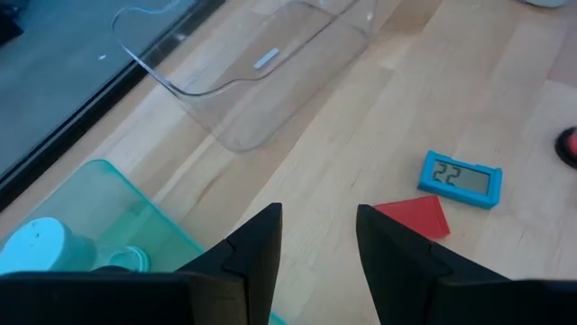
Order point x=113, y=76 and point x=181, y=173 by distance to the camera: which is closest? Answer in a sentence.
Point x=181, y=173 is nearer.

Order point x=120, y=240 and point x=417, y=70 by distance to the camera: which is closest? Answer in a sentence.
Point x=120, y=240 is nearer.

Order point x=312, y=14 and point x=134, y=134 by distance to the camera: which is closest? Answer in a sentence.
Point x=134, y=134 is nearer.

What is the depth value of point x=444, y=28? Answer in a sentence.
Its depth is about 14.1 inches.

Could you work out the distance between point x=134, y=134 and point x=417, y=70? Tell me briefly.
~13.5 inches

